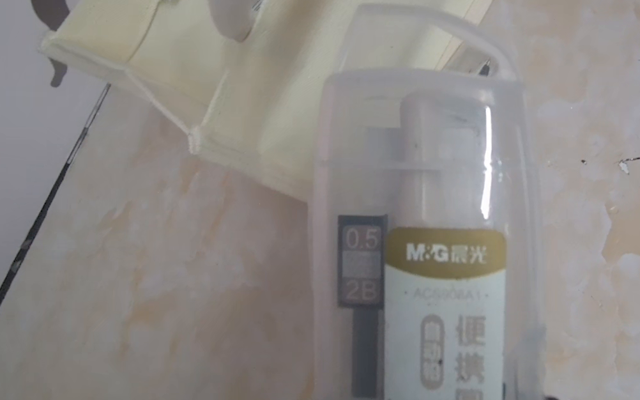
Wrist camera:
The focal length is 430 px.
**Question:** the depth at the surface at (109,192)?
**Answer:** 46.2 centimetres

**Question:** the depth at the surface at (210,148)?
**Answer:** 17.4 centimetres

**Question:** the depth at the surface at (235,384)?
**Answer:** 33.5 centimetres

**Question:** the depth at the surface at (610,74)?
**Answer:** 21.4 centimetres

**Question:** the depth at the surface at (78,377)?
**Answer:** 43.5 centimetres

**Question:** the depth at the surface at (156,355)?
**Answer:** 38.6 centimetres

